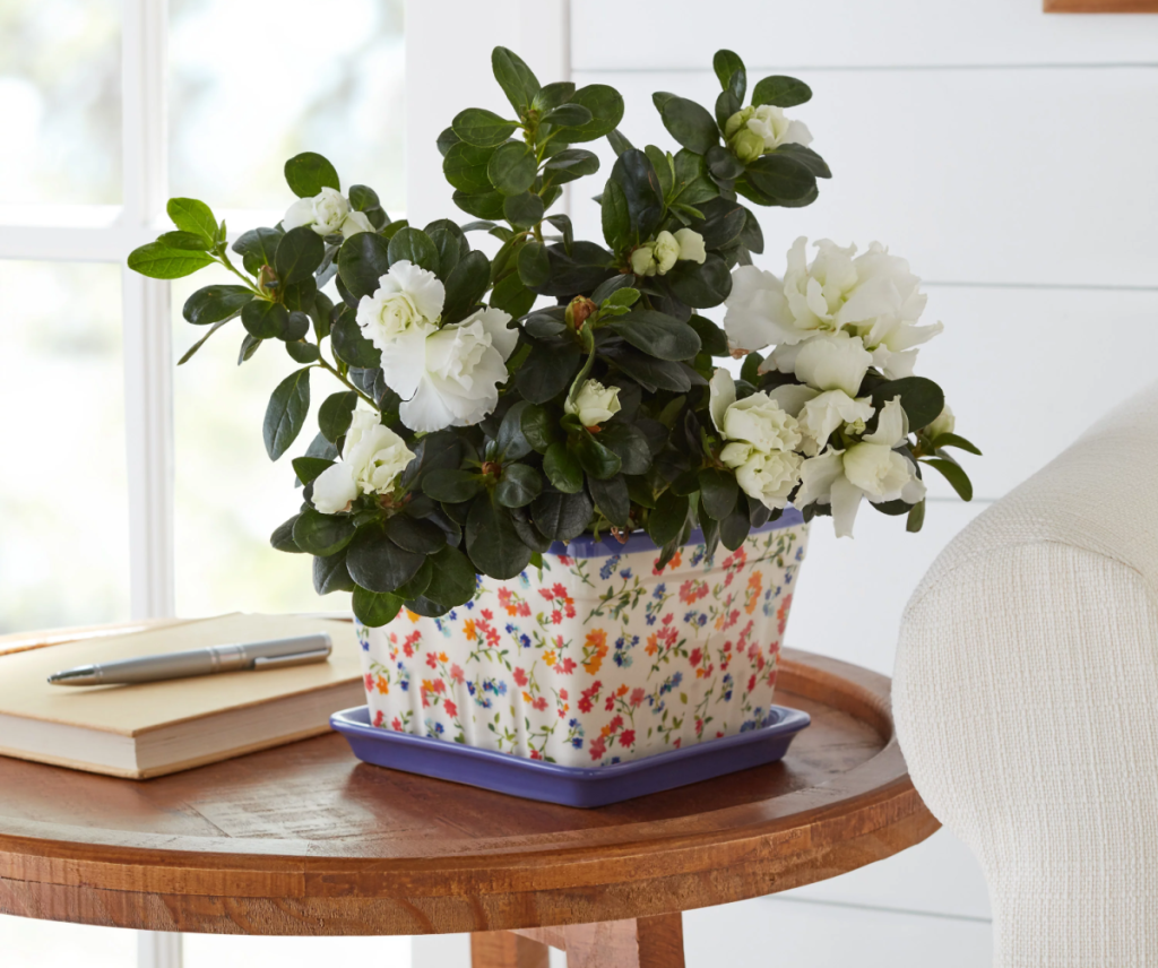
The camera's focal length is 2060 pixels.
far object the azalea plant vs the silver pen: the silver pen
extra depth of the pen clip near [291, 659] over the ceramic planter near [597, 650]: 17.0 centimeters
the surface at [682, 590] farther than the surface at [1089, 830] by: 12.7 centimeters
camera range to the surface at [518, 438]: 80.6 centimeters
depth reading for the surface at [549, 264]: 83.2 centimeters
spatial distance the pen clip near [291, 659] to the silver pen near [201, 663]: 4.8 centimeters
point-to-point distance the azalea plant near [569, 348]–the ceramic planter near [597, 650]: 13.6 centimeters
